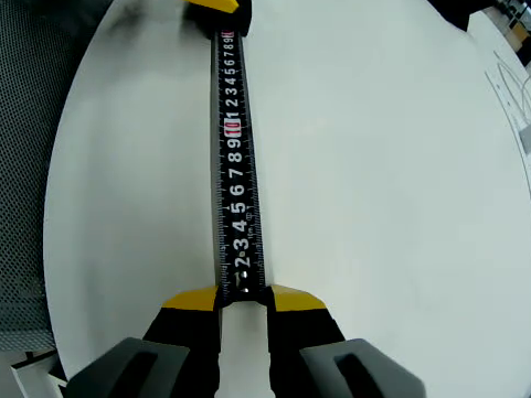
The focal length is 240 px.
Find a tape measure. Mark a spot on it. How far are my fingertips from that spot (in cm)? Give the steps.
Where the fingertips would meet: at (244, 284), depth ≈ 12.5 cm
Tape measure: at (236, 232), depth ≈ 12.3 cm
Ahead = object depth - fingertip depth = 12.3 - 12.5 = -0.2 cm
Right of the fingertips ≈ -0.4 cm
Down from the fingertips ≈ -3.3 cm
Distance = √(ahead² + right² + down²) = √((-0.2)² + (-0.4)² + (-3.3)²) = 3.3 cm
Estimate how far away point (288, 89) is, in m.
0.163
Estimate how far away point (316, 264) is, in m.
0.127
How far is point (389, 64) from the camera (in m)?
0.174
